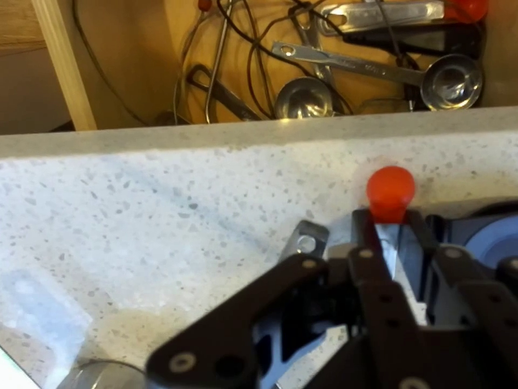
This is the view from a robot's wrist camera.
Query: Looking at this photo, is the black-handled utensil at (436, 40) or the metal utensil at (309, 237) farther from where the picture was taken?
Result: the black-handled utensil
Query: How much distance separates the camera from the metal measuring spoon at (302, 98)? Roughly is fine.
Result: approximately 0.28 metres
